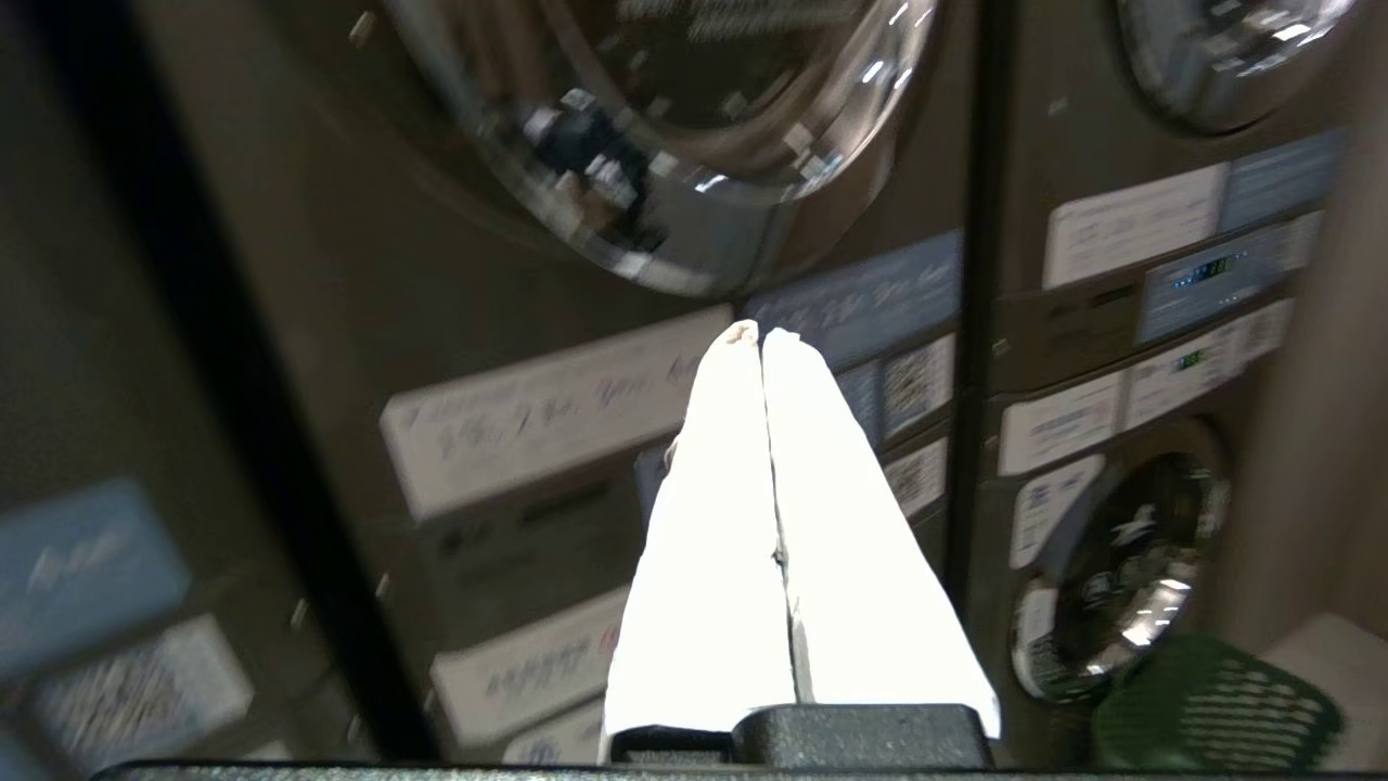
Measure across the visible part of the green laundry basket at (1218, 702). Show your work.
Physical size ≈ 36.9 cm
Opposite edges: (1103, 701), (1334, 705)
Apparent size = √((1334 - 1103)² + (705 - 701)²) = 231 px
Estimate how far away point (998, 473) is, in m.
0.921
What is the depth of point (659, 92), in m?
0.529
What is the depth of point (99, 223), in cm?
39.9
